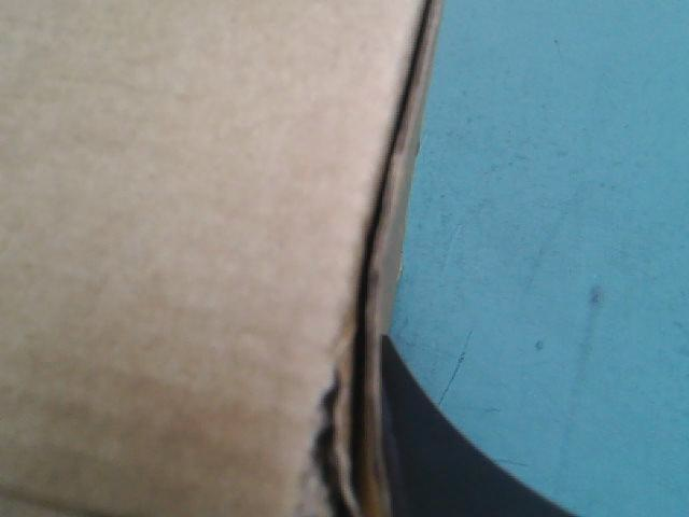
<question>depth from camera for the spot at pixel (608, 275)
I need it in mm. Write numbers in words.</question>
<answer>Two hundred sixty-six millimetres.</answer>
<question>What's the depth to the spot at pixel (477, 339)? I need it in mm. Write numbers in words.</question>
<answer>Two hundred fifty-eight millimetres.</answer>
<question>is the spot at pixel (504, 381) further away than 100 millimetres from cam</question>
<answer>Yep.</answer>
<question>What depth does the camera see the spot at pixel (501, 327) at? I need it in mm. Write numbers in words.</question>
<answer>Two hundred fifty-nine millimetres.</answer>
